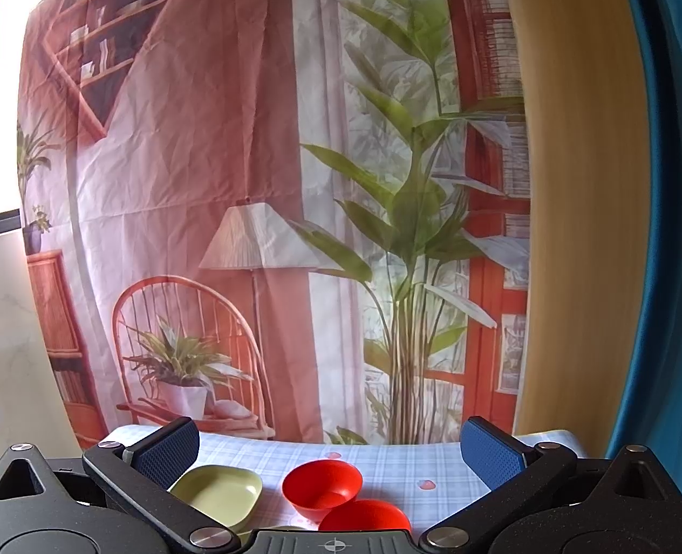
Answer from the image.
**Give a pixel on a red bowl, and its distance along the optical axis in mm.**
column 322, row 487, 564 mm

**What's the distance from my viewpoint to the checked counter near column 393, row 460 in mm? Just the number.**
641

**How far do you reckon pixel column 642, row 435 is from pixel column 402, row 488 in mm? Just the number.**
496

